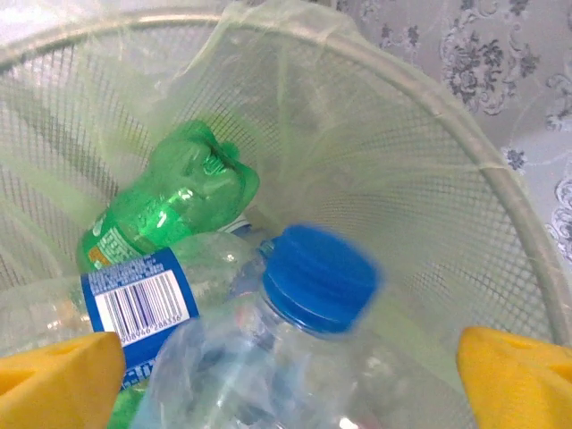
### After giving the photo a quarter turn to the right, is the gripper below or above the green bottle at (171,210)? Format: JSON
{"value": "below"}

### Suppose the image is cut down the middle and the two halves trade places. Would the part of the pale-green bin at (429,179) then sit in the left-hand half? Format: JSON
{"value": "yes"}

